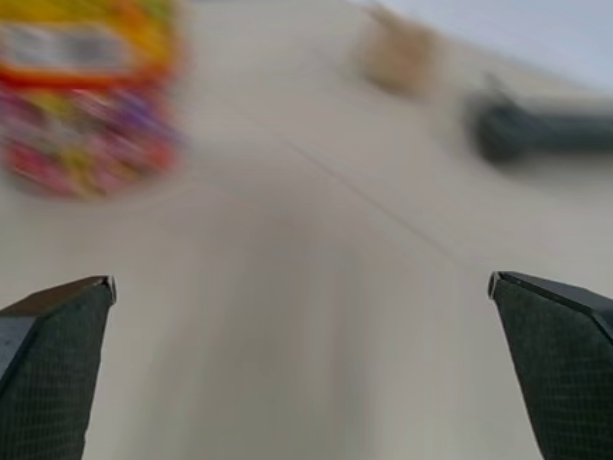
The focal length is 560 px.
In this photo, of the surface at (589, 310) and the surface at (109, 66), the more distant one is the surface at (109, 66).
The camera's distance to the surface at (393, 225) comes out to 35.8 cm.
The image puts the surface at (24, 378) at a depth of 6.4 cm.
In camera coordinates, the surface at (47, 301) has a depth of 7.9 cm.
From the viewpoint of this photo, the surface at (2, 364) is 6.4 cm away.
The distance of the surface at (393, 225) from the surface at (109, 66) is about 19.6 cm.
The surface at (47, 301) and the surface at (539, 435) are 7.7 cm apart.
Judging by eye, the surface at (539, 435) is 8.8 cm from the camera.
